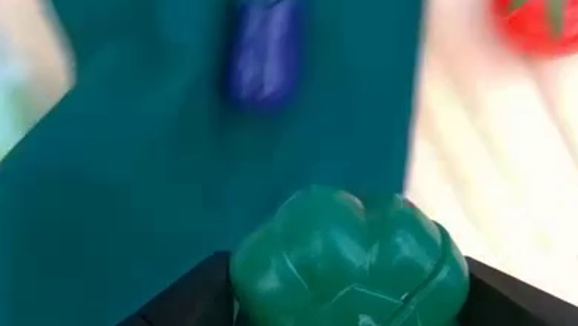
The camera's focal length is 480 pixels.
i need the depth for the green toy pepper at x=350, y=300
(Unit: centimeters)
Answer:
8.6 cm.
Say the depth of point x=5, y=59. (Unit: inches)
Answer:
11.0 in.
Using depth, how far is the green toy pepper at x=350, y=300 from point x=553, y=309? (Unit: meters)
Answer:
0.034 m.
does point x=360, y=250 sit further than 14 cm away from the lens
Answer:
No.
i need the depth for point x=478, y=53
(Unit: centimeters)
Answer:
23.8 cm.
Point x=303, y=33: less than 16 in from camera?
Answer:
Yes.
